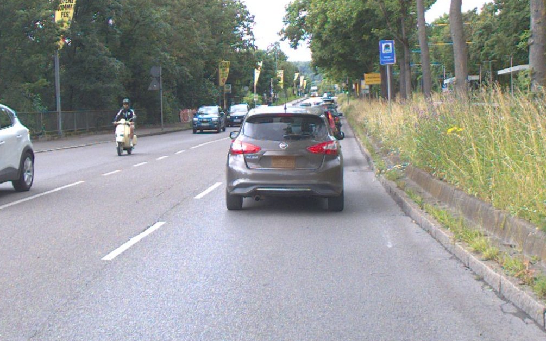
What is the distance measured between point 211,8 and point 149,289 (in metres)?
71.6

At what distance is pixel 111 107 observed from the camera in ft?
169

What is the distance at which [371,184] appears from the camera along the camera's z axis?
56.4ft

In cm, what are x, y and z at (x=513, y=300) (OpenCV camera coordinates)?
(193, 99, 722)

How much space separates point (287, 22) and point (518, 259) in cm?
5557

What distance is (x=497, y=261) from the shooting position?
8.28 metres

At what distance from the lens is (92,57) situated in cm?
4535

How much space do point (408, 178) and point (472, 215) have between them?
223 inches

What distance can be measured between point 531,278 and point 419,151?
8376mm

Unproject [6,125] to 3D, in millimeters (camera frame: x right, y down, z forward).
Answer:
(-4414, -707, 14356)

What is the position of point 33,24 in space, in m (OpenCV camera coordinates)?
(-10.00, -5.77, 35.93)

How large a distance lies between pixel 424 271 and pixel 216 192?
7.74 meters

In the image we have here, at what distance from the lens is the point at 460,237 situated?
30.8 feet

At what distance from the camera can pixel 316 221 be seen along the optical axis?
11.9 m

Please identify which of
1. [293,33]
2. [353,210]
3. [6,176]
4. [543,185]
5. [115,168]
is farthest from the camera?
[293,33]

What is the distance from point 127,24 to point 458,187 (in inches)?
1619

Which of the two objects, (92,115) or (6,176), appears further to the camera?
(92,115)

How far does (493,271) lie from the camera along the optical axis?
8016mm

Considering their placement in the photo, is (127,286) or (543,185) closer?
(127,286)

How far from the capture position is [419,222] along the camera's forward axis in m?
11.8

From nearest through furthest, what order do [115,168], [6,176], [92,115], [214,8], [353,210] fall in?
[353,210], [6,176], [115,168], [92,115], [214,8]

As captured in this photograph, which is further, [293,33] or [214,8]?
[214,8]

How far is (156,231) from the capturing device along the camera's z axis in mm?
10843
